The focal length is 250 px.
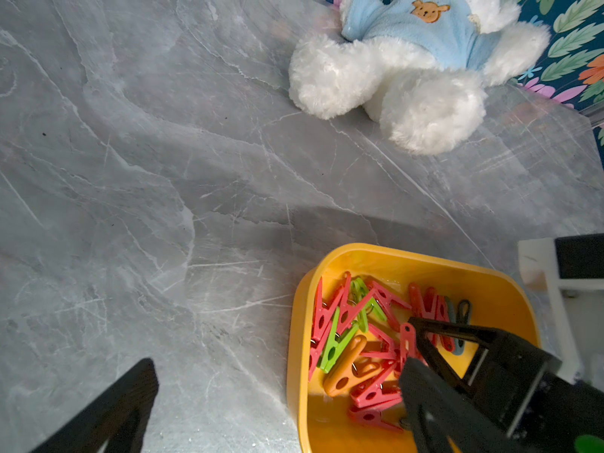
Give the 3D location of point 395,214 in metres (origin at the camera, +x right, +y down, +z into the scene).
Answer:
(0.113, -0.014, 0.320)

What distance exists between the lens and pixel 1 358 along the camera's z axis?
0.525 ft

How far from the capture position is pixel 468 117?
20.5cm

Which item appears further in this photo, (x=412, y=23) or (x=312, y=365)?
(x=412, y=23)

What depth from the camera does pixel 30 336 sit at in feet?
0.55

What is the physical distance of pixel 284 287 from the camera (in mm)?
246

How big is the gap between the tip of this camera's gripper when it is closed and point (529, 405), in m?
0.15

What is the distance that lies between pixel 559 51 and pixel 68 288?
76.7cm

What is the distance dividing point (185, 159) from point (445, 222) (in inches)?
12.85

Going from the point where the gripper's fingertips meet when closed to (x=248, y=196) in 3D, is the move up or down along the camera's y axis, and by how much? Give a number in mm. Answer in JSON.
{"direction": "up", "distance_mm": 80}

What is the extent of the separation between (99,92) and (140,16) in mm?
98

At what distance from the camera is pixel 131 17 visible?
253 mm

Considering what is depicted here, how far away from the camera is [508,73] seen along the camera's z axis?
0.899ft

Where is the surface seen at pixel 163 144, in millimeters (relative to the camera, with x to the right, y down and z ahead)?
(-134, -74, 235)

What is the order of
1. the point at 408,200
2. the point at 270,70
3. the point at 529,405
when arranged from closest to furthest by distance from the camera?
the point at 529,405 → the point at 270,70 → the point at 408,200

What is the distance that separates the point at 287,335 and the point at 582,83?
730 mm

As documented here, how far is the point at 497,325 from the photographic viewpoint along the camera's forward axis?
0.960ft

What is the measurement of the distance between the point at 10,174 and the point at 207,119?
0.17 meters

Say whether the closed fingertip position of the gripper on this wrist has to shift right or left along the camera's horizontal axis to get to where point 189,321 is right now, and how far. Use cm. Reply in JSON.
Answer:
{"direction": "left", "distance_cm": 8.9}

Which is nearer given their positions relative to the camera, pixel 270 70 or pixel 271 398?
pixel 271 398

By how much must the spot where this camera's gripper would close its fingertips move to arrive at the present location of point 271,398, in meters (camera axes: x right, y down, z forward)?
(-0.020, 0.090, 0.124)

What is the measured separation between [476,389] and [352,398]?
10.8cm

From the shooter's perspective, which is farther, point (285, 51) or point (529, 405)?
point (285, 51)

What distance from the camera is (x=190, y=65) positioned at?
26.5cm

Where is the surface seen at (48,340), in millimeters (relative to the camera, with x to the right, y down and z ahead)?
(-187, 79, 172)

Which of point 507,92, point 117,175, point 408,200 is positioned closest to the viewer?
point 117,175

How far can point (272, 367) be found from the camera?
225 millimetres
